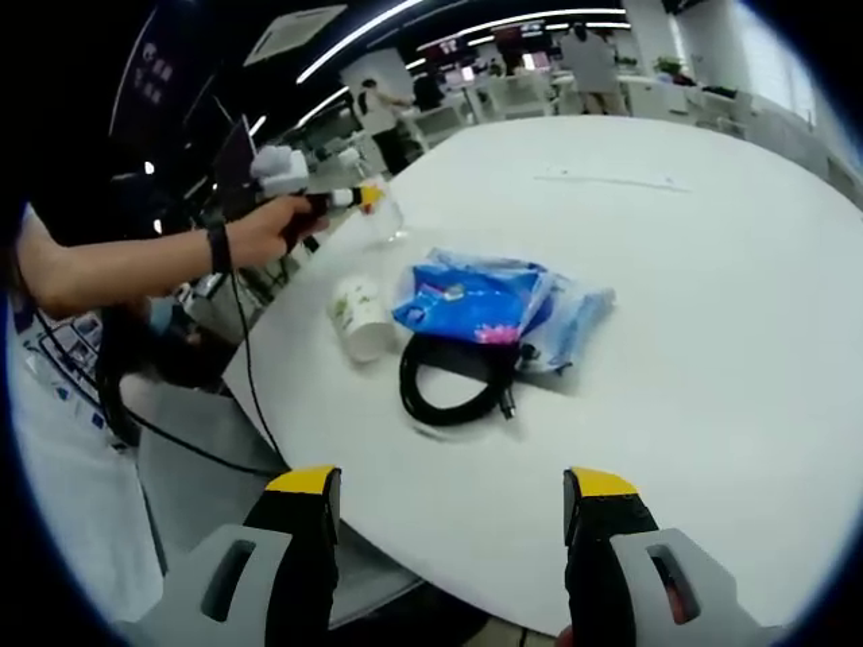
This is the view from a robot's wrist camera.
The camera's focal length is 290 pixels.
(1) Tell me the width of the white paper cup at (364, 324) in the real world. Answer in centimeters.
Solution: Best guess: 5.9 cm.
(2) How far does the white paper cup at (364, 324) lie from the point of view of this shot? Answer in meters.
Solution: It's 0.276 m away.
